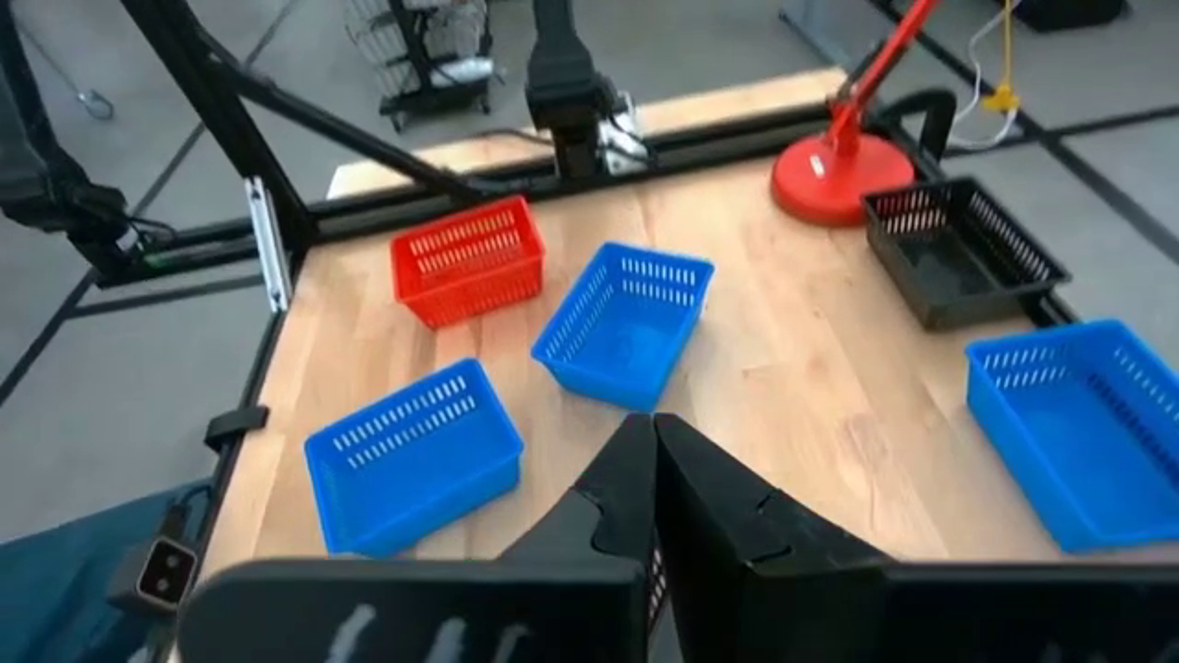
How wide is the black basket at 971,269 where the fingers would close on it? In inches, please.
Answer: Approx. 4.7in.
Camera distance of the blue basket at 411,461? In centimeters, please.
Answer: Approx. 50.8cm.
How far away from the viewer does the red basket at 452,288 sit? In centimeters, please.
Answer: Approx. 57.2cm.
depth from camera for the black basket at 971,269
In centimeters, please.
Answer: Approx. 54.8cm.
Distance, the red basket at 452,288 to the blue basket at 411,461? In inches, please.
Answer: Approx. 6.5in.
